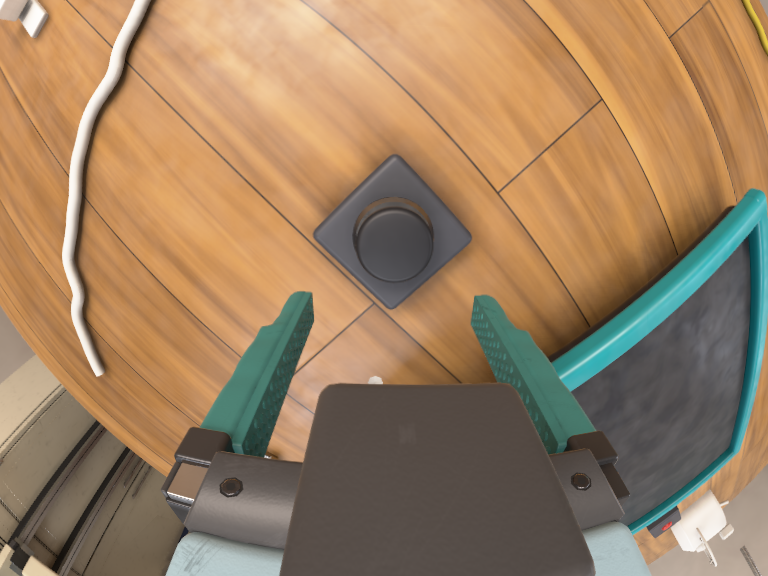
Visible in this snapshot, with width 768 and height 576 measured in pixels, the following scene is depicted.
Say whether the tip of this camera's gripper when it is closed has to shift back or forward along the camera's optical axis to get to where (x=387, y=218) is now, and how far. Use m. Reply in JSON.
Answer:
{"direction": "forward", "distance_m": 0.042}

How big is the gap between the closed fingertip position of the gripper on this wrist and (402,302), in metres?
0.12

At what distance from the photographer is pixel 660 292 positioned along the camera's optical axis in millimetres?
219

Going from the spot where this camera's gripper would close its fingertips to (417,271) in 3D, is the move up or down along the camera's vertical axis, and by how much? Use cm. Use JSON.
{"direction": "up", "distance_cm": 2.1}

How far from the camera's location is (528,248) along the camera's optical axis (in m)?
0.27

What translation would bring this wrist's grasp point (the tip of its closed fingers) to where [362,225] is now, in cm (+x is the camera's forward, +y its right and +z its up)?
(4.5, -1.9, 5.1)

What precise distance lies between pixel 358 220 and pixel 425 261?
0.06 m

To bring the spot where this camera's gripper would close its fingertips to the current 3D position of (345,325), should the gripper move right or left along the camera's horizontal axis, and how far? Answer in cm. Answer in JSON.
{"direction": "left", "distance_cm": 3.9}

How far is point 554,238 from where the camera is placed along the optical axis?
26.9 cm

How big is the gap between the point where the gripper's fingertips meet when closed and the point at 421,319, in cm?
13.3

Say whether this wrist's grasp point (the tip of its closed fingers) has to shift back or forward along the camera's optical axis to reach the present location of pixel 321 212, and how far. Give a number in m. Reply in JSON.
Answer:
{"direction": "forward", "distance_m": 0.093}

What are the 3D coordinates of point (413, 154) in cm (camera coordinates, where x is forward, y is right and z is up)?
(24.5, 2.3, 10.3)

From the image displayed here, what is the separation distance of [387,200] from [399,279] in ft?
0.19

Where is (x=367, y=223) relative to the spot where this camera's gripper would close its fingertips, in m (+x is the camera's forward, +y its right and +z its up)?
(0.043, -0.015, 0.051)

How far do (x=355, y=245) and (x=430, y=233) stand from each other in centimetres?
5.0

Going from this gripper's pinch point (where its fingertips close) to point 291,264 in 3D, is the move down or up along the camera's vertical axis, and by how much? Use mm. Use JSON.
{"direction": "up", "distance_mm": 30}

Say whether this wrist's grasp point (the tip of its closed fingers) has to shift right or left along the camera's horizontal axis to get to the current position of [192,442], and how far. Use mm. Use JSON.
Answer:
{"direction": "left", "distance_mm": 51}

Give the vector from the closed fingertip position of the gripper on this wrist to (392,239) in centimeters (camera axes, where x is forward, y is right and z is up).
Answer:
(4.7, 0.1, 4.2)

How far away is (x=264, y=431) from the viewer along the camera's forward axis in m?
0.09

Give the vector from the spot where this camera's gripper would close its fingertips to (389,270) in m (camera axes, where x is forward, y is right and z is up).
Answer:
(0.055, -0.001, 0.022)
